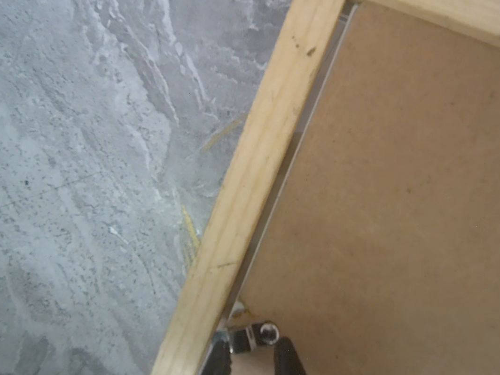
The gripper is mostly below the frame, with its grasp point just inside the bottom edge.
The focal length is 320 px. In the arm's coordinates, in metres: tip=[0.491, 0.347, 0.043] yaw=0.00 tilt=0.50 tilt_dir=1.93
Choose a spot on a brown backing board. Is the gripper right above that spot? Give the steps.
Brown backing board: pixel (488, 273)
Where the gripper would land: (254, 341)
Offset right in the image: about 0.070 m
Offset up in the image: about 0.024 m
Image right, in the arm's axes = (cos(yaw), sin(yaw)) = (cos(0.00), sin(0.00)) = (1.000, 0.000)
Image up, in the arm's axes = (-sin(yaw), cos(yaw)) = (0.000, 1.000)
Move = offset right * image right + offset up * image up = 0.070 * (1.000, 0.000) + 0.024 * (0.000, 1.000) = (0.070, 0.024) m
Goal = tip + move = (0.491, 0.347) + (0.070, 0.024) = (0.561, 0.371) m
Length of the move = sqrt(0.070^2 + 0.024^2) = 0.074 m
Lined up (within 0.02 m)? 0.074 >= 0.02, so no
